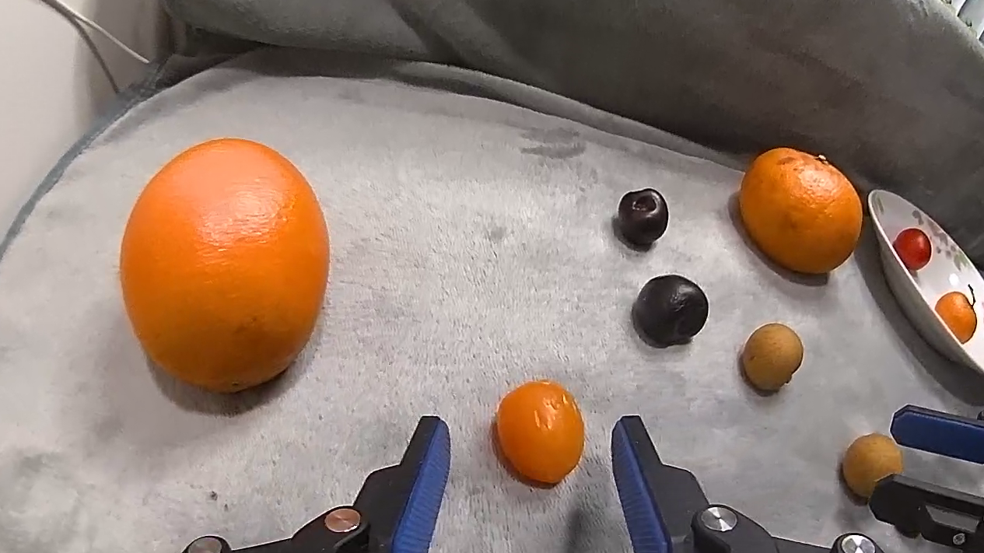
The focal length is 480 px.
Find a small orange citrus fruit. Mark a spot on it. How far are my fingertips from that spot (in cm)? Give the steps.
Where the fingertips would meet: at (530, 430), depth ≈ 13.1 cm
Small orange citrus fruit: at (538, 414), depth ≈ 12.6 cm
Forward = object depth − fingertip depth = 12.6 − 13.1 = -0.5 cm
Right of the fingertips ≈ 0.2 cm
Down from the fingertips ≈ -0.5 cm
Straight-line distance = √(forward² + right² + down²) = √((-0.5)² + 0.2² + (-0.5)²) = 0.7 cm
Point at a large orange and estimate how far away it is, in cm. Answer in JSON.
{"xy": [227, 239], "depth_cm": 9.5}
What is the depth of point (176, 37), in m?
0.187
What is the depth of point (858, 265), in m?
0.264
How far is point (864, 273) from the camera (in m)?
0.262
